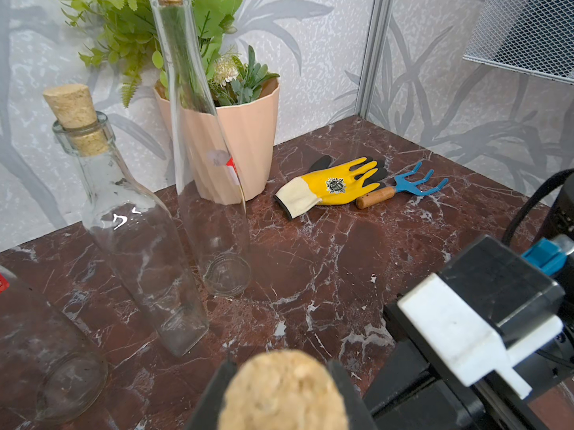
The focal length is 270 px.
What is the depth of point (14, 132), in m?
0.387
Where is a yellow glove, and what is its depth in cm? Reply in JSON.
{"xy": [330, 187], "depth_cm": 52.2}
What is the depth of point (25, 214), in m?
0.442
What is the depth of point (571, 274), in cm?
13.4
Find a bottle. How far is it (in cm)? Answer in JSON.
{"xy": [127, 219], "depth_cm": 19.6}
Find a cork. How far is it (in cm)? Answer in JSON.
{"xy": [69, 99], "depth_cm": 14.8}
